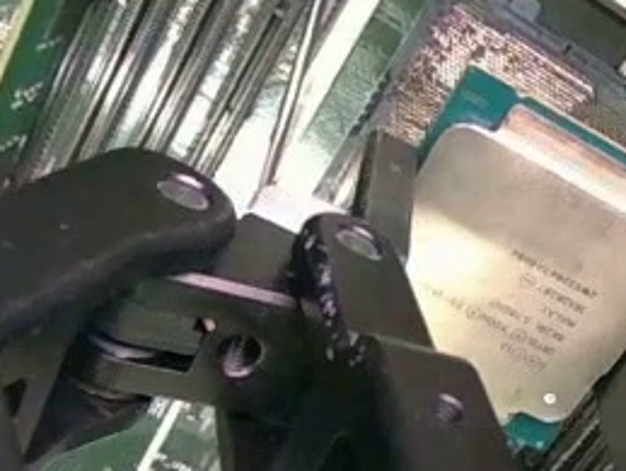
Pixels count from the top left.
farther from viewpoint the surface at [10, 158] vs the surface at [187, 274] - the surface at [10, 158]
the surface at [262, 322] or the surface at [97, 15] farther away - the surface at [97, 15]
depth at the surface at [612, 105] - 17.6 cm
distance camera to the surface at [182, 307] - 10.4 cm
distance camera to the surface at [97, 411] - 10.1 cm
